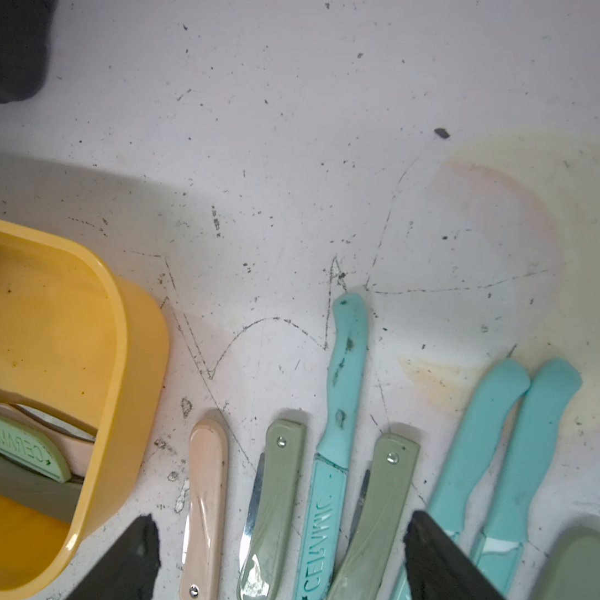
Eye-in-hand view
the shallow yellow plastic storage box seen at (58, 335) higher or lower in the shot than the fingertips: Higher.
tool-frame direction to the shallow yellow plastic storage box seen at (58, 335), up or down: Down.
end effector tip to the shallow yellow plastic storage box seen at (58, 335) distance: 9 inches.
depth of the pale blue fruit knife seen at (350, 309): 8 inches.
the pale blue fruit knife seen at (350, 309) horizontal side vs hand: Right.
